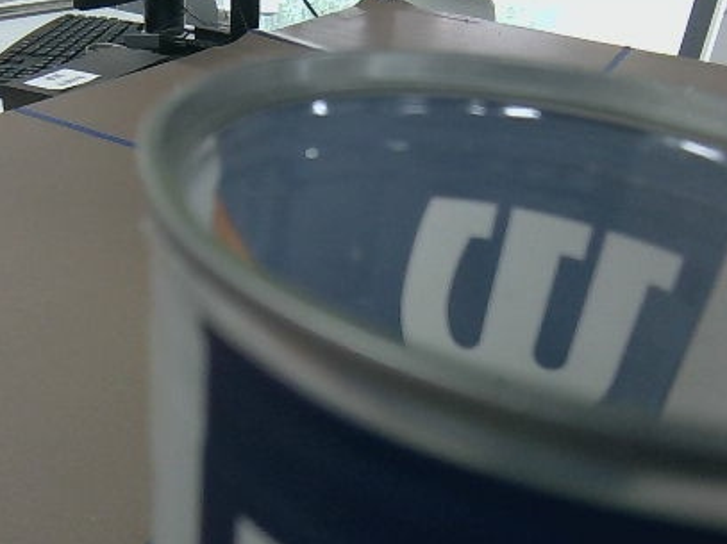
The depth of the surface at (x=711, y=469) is 7 inches.
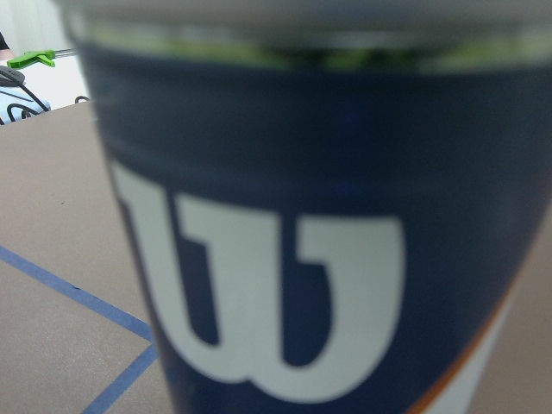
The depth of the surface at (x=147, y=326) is 11 inches.
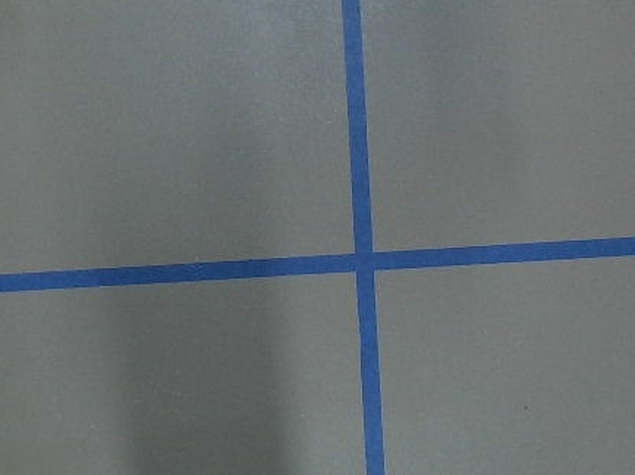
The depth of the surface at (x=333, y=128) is 15 inches.
